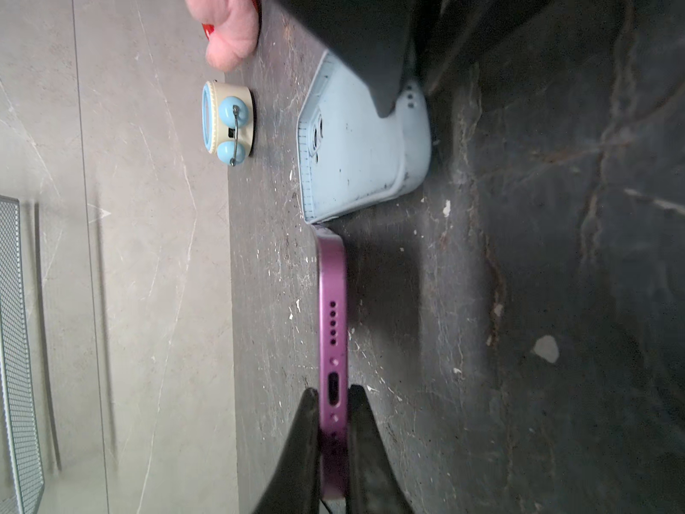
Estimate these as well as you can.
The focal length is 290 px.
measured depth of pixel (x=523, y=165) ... 3.6 in
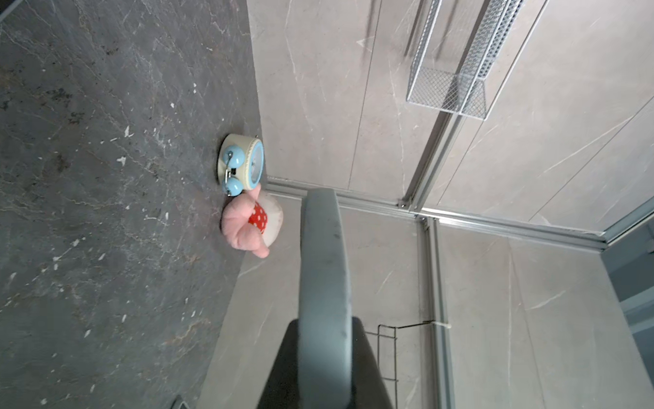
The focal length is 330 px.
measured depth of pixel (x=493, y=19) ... 18.3 in
